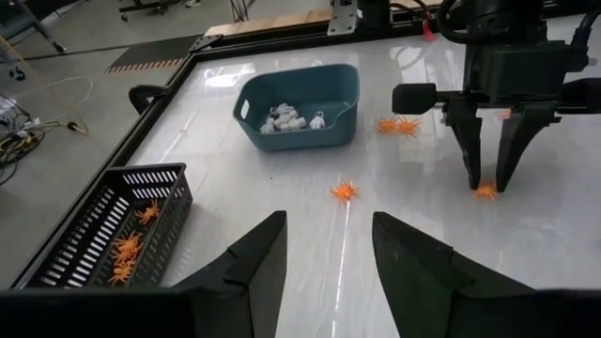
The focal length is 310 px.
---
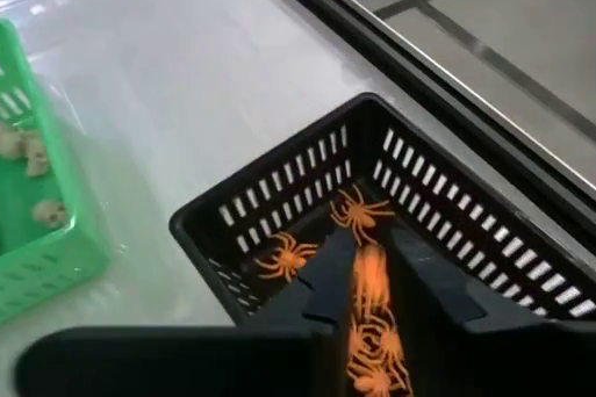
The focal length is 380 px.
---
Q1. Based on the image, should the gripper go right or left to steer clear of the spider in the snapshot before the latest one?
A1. right

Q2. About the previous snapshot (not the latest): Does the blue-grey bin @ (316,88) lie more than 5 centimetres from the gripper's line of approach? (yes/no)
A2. No.

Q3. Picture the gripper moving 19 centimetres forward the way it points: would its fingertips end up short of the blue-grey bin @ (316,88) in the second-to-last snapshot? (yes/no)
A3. Yes.

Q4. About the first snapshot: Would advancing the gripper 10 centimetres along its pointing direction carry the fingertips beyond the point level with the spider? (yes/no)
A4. No.

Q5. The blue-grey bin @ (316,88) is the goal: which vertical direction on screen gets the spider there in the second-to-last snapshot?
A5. up

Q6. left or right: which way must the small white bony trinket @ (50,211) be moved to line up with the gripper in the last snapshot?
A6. right

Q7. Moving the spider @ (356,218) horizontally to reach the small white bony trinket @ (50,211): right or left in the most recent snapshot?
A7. left

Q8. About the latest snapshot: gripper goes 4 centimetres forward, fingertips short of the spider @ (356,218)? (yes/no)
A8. Yes.

